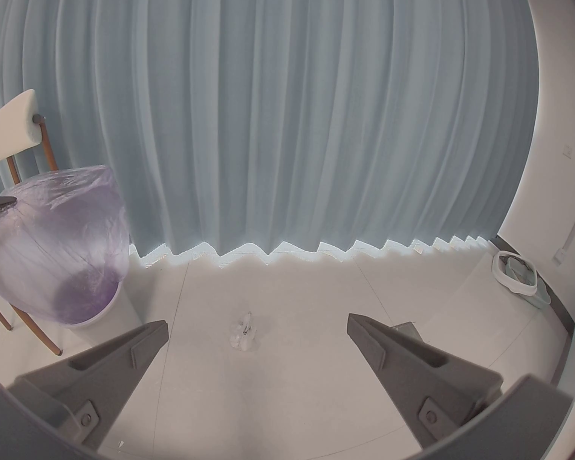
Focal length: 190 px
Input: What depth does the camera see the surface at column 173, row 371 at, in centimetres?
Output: about 42.7 cm
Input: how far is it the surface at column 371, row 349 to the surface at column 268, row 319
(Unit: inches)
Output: about 24.6 in
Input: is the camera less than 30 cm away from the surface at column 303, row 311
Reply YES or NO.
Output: NO
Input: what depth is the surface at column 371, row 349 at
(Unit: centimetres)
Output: about 7.9 cm
